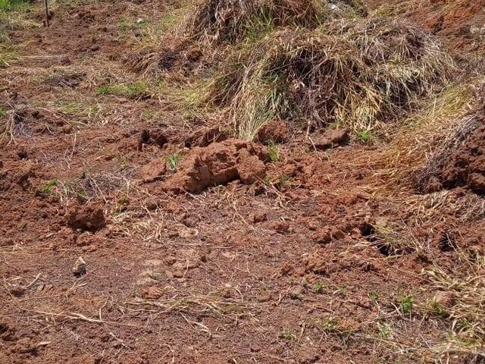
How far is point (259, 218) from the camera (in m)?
3.854
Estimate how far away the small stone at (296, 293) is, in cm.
318.2
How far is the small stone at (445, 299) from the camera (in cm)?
310.0
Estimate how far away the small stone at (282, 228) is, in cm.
374.2
